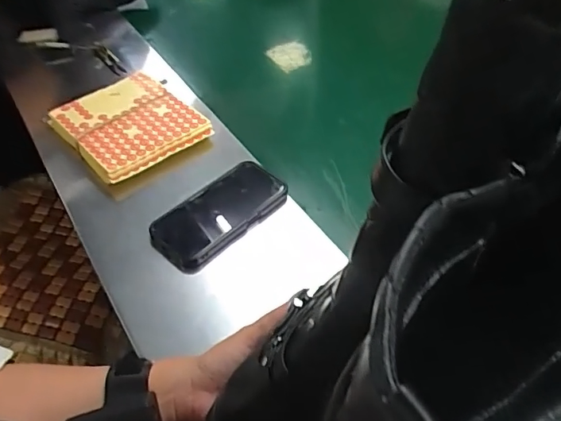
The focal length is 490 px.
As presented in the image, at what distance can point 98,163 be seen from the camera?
623 mm

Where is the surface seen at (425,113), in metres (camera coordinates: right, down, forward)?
(0.050, -0.033, 0.170)

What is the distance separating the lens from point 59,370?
432 millimetres

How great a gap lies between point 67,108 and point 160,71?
17.8 cm

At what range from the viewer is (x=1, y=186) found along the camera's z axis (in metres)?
0.99

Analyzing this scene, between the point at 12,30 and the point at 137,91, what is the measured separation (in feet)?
1.07

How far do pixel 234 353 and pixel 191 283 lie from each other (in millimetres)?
391

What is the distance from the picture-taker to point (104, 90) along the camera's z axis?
2.366ft

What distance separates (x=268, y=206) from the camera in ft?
1.96

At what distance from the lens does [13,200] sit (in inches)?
37.96

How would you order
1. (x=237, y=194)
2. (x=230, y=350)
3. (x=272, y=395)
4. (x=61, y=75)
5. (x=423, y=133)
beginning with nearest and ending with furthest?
(x=423, y=133) → (x=272, y=395) → (x=230, y=350) → (x=237, y=194) → (x=61, y=75)

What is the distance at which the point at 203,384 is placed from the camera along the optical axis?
1.340ft

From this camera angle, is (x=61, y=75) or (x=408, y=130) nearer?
(x=408, y=130)

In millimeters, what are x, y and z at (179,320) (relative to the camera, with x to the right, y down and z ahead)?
(-160, 176, 790)

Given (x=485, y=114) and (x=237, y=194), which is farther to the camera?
(x=237, y=194)

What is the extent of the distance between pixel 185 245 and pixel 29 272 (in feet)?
1.46

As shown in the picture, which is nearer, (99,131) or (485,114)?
(485,114)

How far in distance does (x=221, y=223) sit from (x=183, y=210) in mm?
50

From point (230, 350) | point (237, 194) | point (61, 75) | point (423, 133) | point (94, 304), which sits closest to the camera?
point (423, 133)

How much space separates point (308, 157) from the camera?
0.85m

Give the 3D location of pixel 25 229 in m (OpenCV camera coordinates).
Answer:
(-0.480, 0.035, 0.933)

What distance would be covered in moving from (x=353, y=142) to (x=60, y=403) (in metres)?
0.57

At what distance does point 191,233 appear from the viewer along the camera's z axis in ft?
1.85
